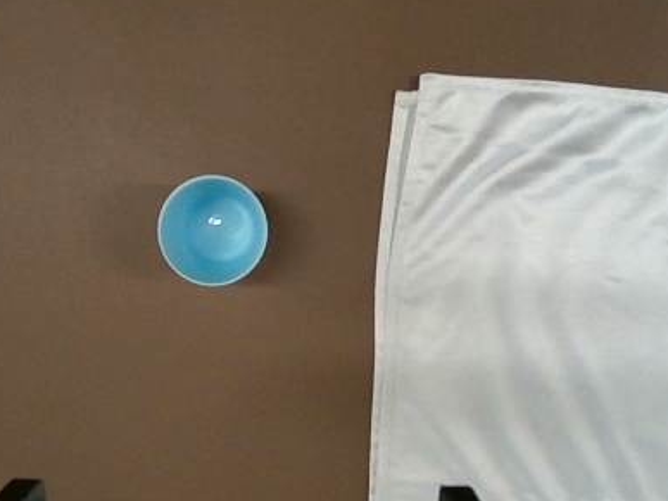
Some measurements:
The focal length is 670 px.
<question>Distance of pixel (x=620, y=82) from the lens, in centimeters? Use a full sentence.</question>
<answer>Seen from the camera, pixel (x=620, y=82) lies at a depth of 56.5 centimeters.</answer>
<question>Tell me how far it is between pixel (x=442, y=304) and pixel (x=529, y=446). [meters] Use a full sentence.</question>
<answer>The distance of pixel (x=442, y=304) from pixel (x=529, y=446) is about 0.141 meters.</answer>
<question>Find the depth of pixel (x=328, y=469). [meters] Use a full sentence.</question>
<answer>Pixel (x=328, y=469) is at a depth of 0.557 meters.</answer>
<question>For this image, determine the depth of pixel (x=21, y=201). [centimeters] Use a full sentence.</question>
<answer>The camera sees pixel (x=21, y=201) at a depth of 52.8 centimeters.</answer>
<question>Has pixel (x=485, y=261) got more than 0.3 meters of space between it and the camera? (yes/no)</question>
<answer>yes</answer>
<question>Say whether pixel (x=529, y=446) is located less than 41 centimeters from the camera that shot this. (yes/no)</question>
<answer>no</answer>
